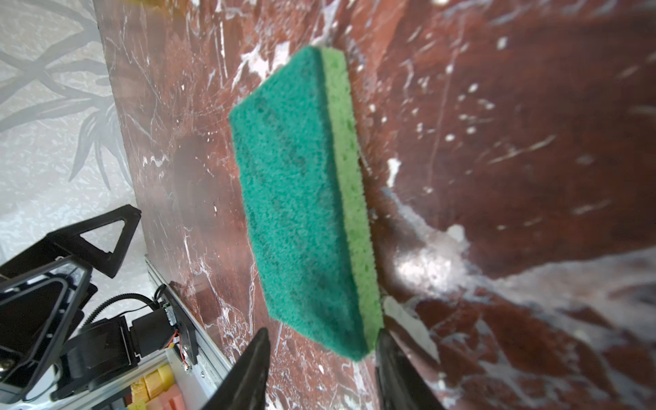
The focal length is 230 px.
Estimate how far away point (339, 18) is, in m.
0.09
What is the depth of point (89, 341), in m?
0.34
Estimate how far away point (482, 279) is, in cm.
7.2
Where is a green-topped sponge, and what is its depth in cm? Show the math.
Position in the image: (292, 123)
Edge pixels: (284, 66), (323, 345)
Size in pixels = √((323 − 284)² + (345 − 66)²) = 282 px
True size ≈ 11.0 cm
Distance from the camera = focal length × true size ÷ size in pixels = 230 × 11.0 ÷ 282 = 9.0 cm
